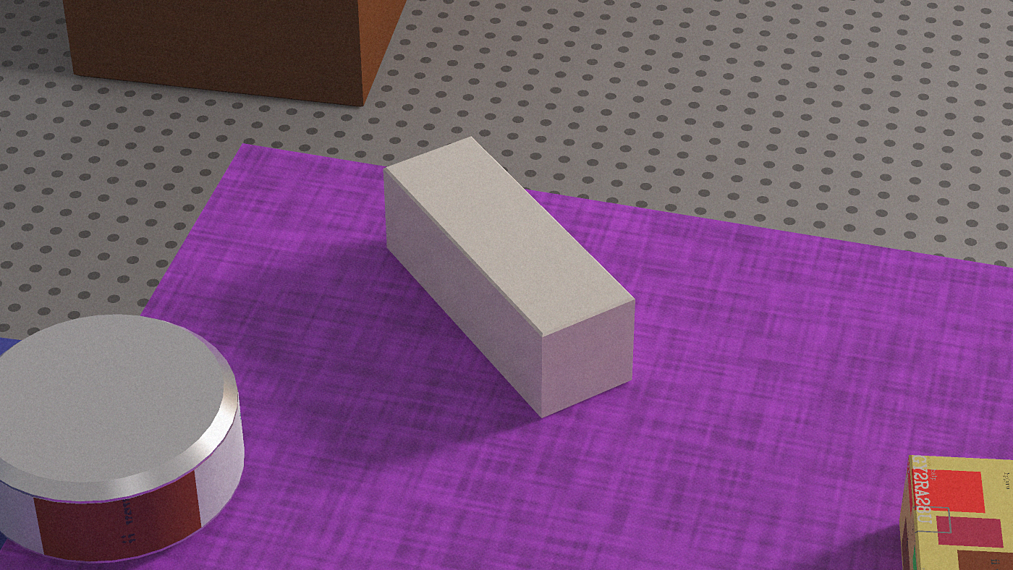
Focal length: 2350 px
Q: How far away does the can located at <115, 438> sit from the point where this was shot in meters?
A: Along the camera's viewing axis, the can located at <115, 438> is 0.718 meters out.
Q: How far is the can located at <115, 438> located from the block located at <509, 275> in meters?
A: The direct distance between the can located at <115, 438> and the block located at <509, 275> works out to 0.142 meters.
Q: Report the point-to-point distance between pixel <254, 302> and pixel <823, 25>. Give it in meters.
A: distance from pixel <254, 302> to pixel <823, 25> is roughly 1.386 meters
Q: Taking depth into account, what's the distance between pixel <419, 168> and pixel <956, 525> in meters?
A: distance from pixel <419, 168> to pixel <956, 525> is roughly 0.233 meters
